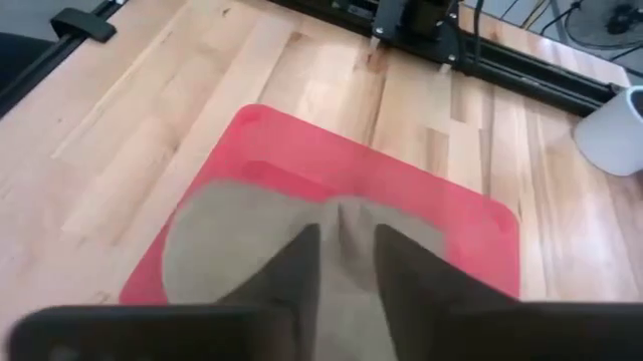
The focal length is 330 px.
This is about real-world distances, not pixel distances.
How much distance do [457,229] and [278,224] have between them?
0.189 meters

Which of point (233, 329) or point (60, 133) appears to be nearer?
point (233, 329)

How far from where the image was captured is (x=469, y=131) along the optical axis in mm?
419

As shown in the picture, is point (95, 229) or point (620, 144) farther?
point (620, 144)

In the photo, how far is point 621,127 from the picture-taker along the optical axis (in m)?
0.404

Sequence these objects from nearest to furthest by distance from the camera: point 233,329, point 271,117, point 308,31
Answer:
point 233,329 → point 271,117 → point 308,31

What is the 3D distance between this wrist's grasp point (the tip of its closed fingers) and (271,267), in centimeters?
4.2

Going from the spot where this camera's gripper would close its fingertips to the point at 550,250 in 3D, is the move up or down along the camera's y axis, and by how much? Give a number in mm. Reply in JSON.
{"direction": "down", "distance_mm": 55}

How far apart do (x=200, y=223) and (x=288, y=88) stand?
0.677 ft

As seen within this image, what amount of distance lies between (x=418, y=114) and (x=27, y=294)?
16.39 inches

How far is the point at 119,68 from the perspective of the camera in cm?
34.3

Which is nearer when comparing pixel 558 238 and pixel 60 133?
pixel 60 133

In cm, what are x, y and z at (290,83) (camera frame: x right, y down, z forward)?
(-3.3, -11.8, 38.8)

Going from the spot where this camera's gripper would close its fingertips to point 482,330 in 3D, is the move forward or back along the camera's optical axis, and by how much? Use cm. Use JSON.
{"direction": "back", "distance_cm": 6.1}

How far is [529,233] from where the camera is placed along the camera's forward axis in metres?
0.359

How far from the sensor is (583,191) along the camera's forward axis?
16.12 inches

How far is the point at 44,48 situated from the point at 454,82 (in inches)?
19.56

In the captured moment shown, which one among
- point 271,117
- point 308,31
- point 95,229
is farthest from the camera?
point 308,31

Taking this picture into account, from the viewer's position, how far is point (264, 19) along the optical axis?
17.12 inches

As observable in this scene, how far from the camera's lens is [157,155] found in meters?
0.304

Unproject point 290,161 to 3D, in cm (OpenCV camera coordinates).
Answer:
(-2.8, -2.1, 32.7)

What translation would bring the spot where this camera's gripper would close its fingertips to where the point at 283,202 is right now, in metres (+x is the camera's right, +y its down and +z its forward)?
(-0.039, -0.003, 0.160)

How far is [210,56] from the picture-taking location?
38.0 centimetres

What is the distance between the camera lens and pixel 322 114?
0.376 meters

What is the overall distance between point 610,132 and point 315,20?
0.417 metres

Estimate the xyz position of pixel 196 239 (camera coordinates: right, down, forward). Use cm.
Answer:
(-9.0, 4.1, 23.7)

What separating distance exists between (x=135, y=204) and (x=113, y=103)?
0.115 metres
